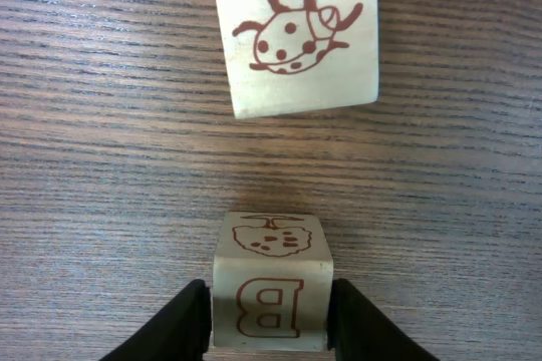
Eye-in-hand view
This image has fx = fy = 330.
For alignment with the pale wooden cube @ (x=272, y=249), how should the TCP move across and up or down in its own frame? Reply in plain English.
Needs 0.1 centimetres to the right and 1.8 centimetres up to point at the pale wooden cube @ (x=272, y=249).
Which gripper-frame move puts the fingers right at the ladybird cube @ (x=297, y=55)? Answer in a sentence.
0.6 centimetres to the right, 6.6 centimetres up and 0.3 centimetres back to get there.
